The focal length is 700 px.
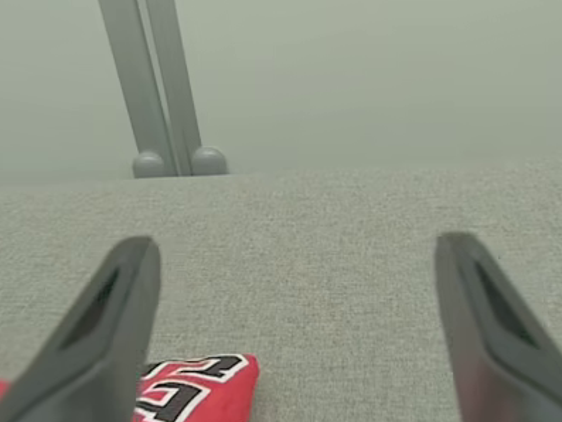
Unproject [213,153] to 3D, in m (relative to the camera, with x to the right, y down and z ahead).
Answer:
(-0.078, -0.066, 0.806)

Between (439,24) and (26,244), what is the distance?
18.69 inches

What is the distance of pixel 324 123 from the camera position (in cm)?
77.3

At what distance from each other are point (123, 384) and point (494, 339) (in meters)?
0.046

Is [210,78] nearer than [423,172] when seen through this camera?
No

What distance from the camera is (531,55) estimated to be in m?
0.711

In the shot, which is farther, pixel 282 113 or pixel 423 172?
pixel 282 113

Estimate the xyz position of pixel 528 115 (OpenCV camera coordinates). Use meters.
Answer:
(0.265, -0.102, 0.746)

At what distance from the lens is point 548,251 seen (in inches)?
14.06

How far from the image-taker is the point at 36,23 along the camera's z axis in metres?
0.738

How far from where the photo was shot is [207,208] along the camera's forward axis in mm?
431

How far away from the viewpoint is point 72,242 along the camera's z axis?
406 mm

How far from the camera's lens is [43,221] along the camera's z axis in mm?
439

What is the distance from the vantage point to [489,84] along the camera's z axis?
0.732 meters

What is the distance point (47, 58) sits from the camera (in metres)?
0.758

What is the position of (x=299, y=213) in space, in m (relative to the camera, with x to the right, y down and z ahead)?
(0.011, 0.002, 0.414)

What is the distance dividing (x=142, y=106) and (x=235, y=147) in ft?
0.378

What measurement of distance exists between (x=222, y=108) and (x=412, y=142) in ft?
0.704

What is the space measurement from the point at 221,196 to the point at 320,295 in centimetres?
13.0

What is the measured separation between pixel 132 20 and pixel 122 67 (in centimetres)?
5.5
